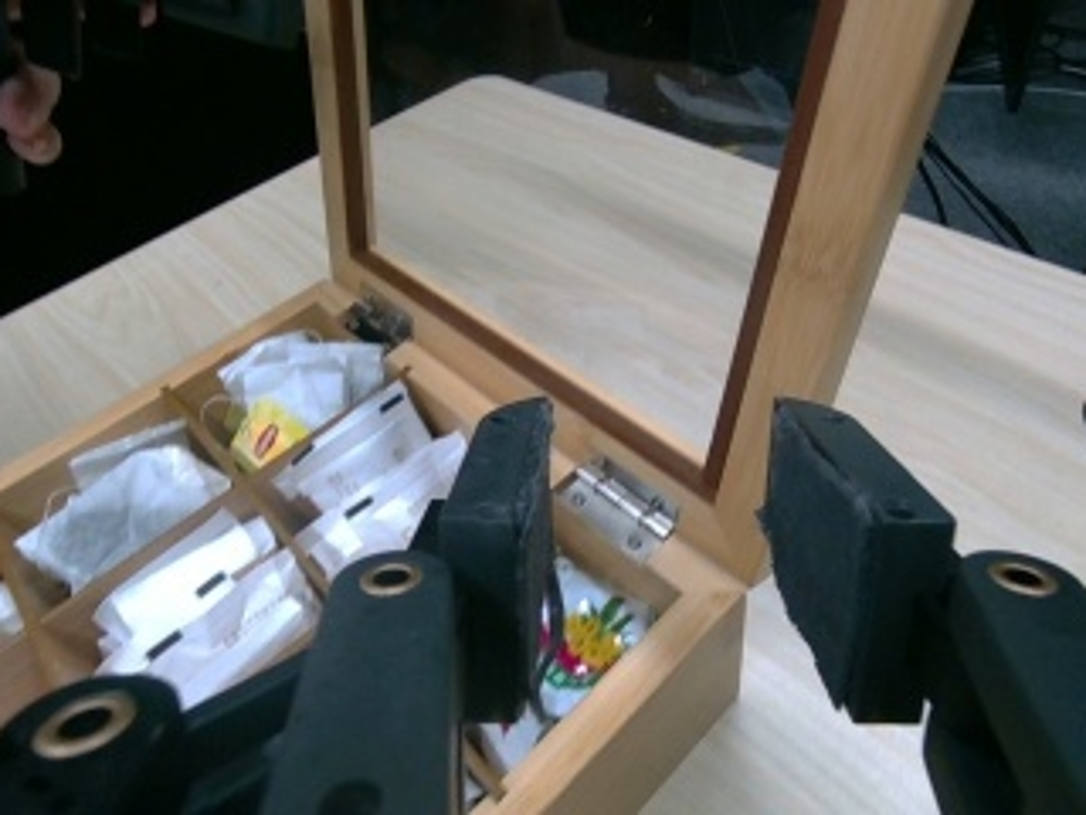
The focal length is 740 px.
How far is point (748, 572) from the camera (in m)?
0.201
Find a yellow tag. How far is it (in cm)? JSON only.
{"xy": [269, 432], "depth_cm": 27.9}
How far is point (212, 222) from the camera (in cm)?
51.7
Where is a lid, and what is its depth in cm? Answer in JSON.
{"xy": [619, 188], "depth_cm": 20.2}
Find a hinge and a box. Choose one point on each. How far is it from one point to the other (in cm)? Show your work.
Hinge: at (605, 494), depth ≈ 22.8 cm
Box: at (470, 361), depth ≈ 26.5 cm
Gap in the image plane ≈ 6.5 cm
Depth gap = 26.5 − 22.8 = 3.7 cm
Straight-line distance = √(gap in the image plane² + depth gap²) = √(6.5² + 3.7²) = 7.5 cm
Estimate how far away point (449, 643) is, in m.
0.062
